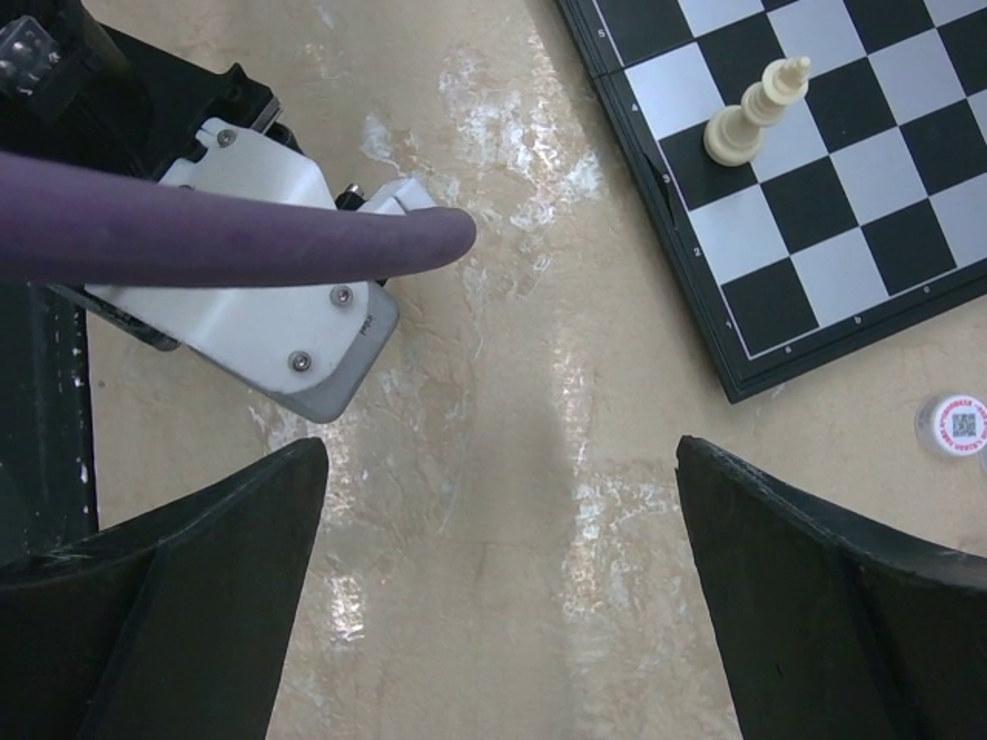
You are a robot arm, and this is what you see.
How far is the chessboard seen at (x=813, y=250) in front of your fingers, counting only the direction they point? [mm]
Around 137 mm forward.

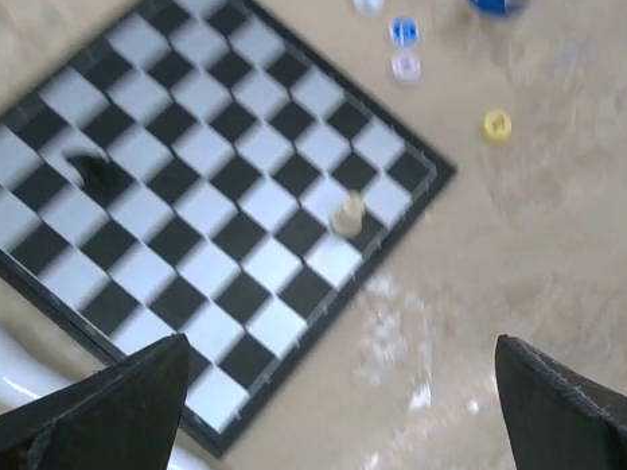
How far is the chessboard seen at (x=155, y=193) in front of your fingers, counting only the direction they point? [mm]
Around 243 mm forward.

